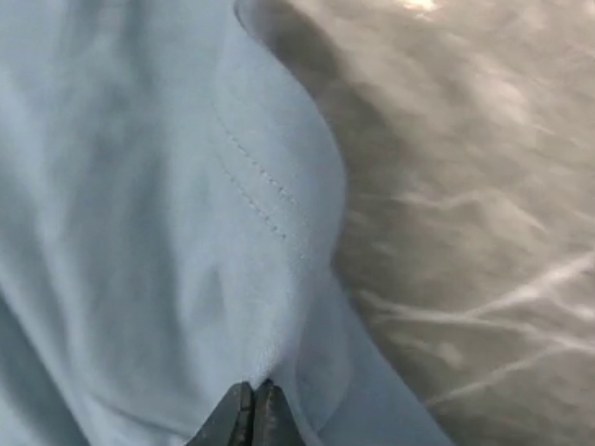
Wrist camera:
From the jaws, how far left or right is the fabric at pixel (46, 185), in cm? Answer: Roughly 7.6 cm left.
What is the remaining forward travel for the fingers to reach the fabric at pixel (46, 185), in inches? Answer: 3.8 in forward.
